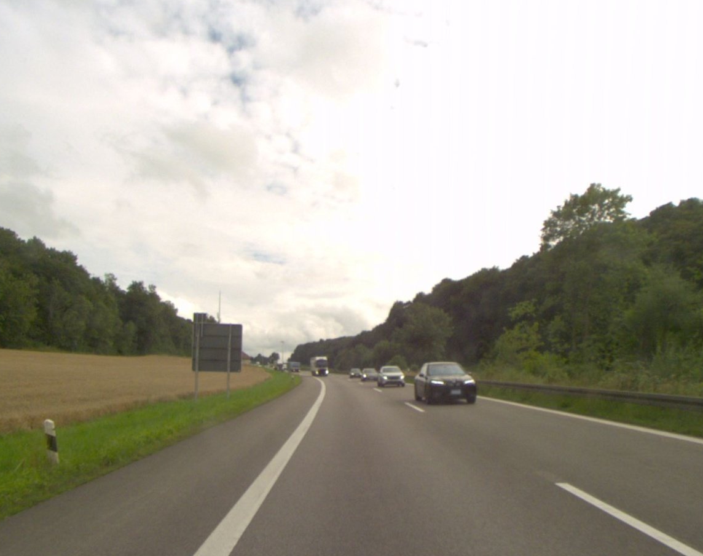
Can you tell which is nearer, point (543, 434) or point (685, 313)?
point (543, 434)

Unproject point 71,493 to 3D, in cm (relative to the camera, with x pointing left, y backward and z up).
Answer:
(395, -749, -304)

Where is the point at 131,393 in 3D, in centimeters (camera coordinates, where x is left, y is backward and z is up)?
(1264, -3158, -672)

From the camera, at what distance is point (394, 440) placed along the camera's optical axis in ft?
39.8

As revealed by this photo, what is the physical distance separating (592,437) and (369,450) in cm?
501

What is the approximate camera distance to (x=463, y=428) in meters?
13.9

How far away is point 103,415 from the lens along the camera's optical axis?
72.7 ft

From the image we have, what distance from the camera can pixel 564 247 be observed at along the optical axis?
5821 cm

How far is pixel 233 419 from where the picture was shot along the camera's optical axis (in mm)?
18474

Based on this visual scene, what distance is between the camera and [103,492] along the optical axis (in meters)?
7.60

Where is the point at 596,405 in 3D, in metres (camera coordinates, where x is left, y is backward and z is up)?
(-7.10, -15.79, -3.69)

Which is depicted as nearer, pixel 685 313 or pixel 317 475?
pixel 317 475

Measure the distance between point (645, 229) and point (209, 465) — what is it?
51.6 m

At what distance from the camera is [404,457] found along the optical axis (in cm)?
975

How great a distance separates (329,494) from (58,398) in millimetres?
22162

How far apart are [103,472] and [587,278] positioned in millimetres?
53494

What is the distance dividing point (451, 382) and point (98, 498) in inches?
740

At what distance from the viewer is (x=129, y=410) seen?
81.9ft

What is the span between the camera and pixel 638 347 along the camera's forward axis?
39.2 meters

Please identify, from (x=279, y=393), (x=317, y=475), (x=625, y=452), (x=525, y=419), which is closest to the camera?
(x=317, y=475)

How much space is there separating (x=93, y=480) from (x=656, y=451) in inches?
381

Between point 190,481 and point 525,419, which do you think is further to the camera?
point 525,419

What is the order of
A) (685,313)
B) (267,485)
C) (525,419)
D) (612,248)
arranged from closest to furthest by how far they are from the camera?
(267,485)
(525,419)
(685,313)
(612,248)
